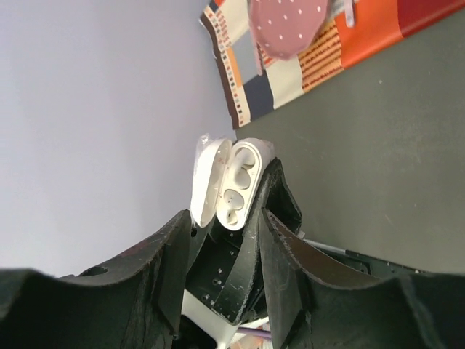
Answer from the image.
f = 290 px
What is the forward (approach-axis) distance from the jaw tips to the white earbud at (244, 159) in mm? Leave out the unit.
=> 43
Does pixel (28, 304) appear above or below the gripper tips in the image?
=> below
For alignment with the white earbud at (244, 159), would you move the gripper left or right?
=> right
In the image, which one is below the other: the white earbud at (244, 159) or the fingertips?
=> the fingertips
